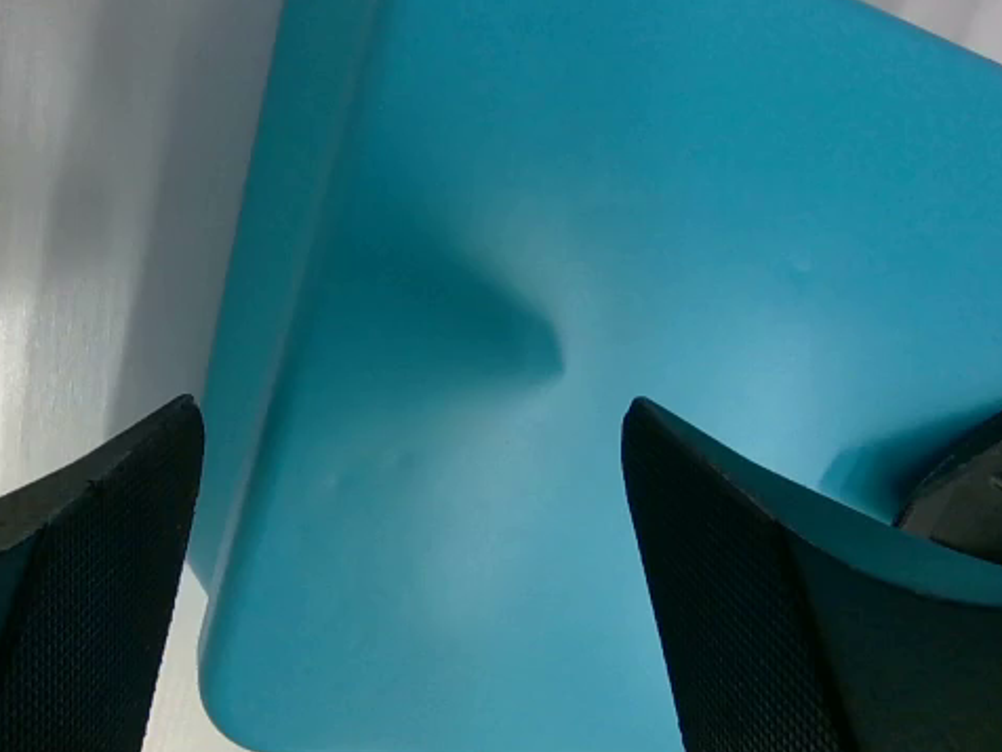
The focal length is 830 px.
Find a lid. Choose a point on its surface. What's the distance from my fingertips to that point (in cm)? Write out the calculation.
Where the fingertips would meet: pixel (410, 417), depth ~ 14.9 cm
Lid: pixel (659, 312), depth ~ 16.3 cm
Forward = object depth - fingertip depth = 16.3 - 14.9 = 1.4 cm
Right of the fingertips ~ 4.9 cm
Down from the fingertips ~ -1.9 cm
Straight-line distance = sqrt(forward**2 + right**2 + down**2) = sqrt(1.4**2 + 4.9**2 + (-1.9)**2) = 5.4 cm
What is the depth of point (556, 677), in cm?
18.6
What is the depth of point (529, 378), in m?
0.159
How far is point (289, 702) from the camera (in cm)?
16.5
